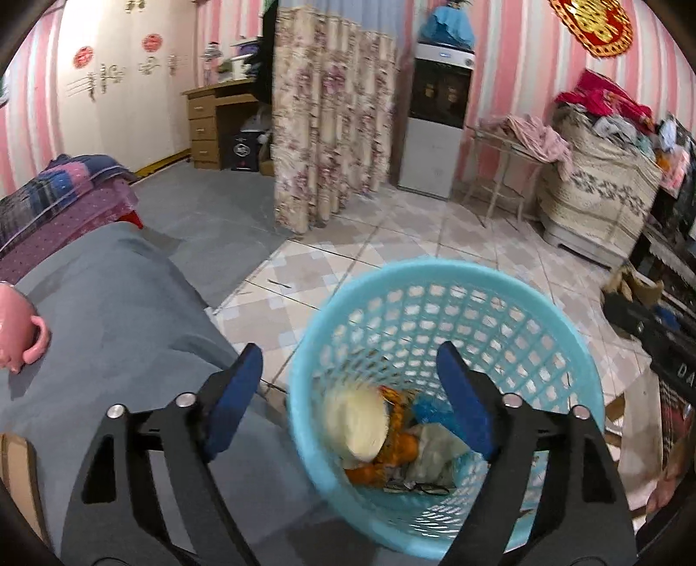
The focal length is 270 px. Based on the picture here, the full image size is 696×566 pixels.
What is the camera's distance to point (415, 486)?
0.256 meters

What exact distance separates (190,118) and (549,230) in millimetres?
2836

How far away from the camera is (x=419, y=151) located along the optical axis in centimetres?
151.2

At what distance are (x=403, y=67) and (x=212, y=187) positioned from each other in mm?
1577

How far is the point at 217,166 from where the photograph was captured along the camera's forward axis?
75.15 inches

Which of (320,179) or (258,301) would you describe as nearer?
(258,301)

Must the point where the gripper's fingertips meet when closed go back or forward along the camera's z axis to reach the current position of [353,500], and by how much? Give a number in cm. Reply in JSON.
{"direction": "back", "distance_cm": 3.4}

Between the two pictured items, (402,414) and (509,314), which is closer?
(509,314)

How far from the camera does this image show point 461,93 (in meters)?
1.216

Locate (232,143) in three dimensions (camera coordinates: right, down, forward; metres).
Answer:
(-0.934, -1.069, 1.833)

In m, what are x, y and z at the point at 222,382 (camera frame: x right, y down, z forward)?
(-0.043, 0.037, 0.080)

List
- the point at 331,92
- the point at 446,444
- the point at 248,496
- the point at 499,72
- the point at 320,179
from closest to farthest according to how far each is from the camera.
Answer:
the point at 248,496 → the point at 446,444 → the point at 331,92 → the point at 320,179 → the point at 499,72

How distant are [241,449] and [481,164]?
2033mm

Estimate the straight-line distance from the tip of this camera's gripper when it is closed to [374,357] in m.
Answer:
0.163

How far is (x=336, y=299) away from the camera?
203mm

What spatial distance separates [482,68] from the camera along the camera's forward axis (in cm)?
123.5

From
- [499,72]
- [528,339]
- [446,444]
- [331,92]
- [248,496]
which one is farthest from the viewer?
[499,72]

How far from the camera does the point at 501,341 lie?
0.256 meters

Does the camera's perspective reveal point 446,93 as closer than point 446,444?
No

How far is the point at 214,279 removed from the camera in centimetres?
94.5

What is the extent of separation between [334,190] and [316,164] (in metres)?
0.197

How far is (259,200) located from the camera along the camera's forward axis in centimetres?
147.7

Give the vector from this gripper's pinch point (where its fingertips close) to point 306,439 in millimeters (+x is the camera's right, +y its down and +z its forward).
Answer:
(-22, 50, -10)

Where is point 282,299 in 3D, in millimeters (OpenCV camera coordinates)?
(-223, 77, 891)

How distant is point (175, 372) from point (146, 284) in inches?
4.64

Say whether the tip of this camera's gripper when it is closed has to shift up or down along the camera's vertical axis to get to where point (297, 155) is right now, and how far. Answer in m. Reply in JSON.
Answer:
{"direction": "up", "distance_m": 0.472}

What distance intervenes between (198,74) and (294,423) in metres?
3.225
